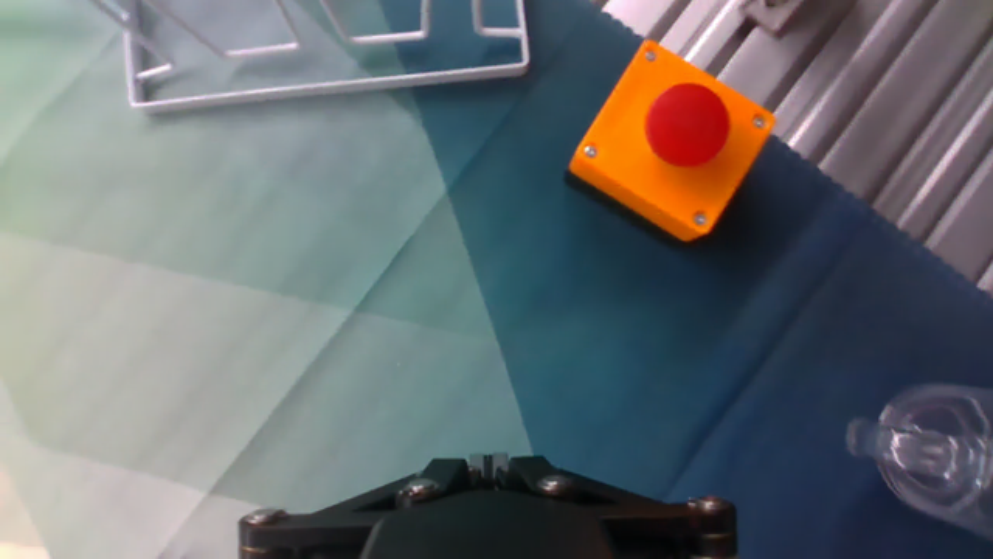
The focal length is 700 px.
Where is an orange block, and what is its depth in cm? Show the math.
Pixel: (667, 152)
Opposite edges: (605, 103), (740, 184)
Size in the image = sqrt((740 - 605)^2 + (184 - 103)^2) = 157 px
True size ≈ 7.9 cm
Distance from the camera = focal length * true size / size in the image = 700 * 7.9 / 157 = 35.2 cm
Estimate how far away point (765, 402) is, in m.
0.410
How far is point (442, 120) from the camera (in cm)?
42.0
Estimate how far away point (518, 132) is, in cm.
42.0
